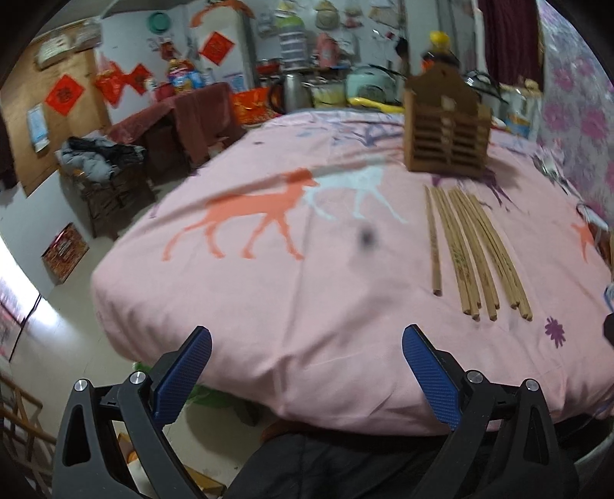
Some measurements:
How far away from the viewer does pixel <230, 343> sit?
=> Close to 16.8 cm.
Distance from camera: which is greater, pixel <294, 407> or pixel <325, 189>?
=> Pixel <325, 189>, it's more distant.
Is pixel <344, 293> in front of pixel <452, 362>, as seen from the camera? Reply YES or NO.
=> NO
Pixel <240, 427> — depth?
=> Roughly 55.7 cm from the viewpoint.
